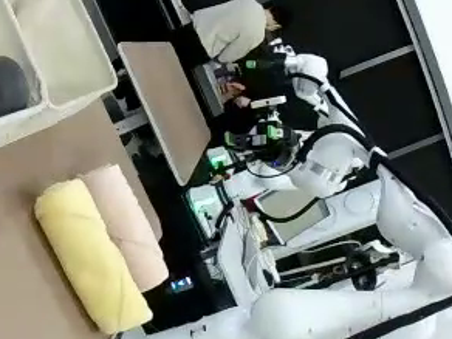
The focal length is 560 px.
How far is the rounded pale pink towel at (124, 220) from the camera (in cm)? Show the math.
Physical size ≈ 20.8 cm
Edge pixels: (99, 169), (157, 286)
Size in pixels = √((157 - 99)² + (286 - 169)²) = 131 px
Depth = focal length · physical size / size in pixels = 560 · 20.8 / 131 = 88.9 cm
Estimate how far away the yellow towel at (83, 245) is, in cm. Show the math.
Physical size ≈ 21.3 cm
Edge pixels: (53, 186), (127, 329)
Size in pixels = √((127 - 53)² + (329 - 186)²) = 161 px
Depth = focal length · physical size / size in pixels = 560 · 21.3 / 161 = 74.1 cm
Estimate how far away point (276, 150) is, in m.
1.157
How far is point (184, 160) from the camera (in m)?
2.125
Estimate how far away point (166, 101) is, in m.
2.170
